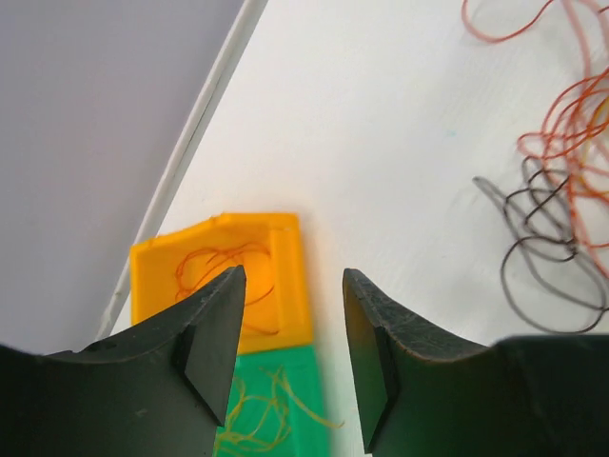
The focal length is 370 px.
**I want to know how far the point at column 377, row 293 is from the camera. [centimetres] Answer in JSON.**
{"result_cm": 11.1}

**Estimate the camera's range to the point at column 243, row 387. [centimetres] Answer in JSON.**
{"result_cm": 38.3}

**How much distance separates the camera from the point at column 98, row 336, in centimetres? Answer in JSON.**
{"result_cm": 56.2}

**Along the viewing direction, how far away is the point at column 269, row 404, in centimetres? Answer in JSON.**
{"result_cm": 36.6}

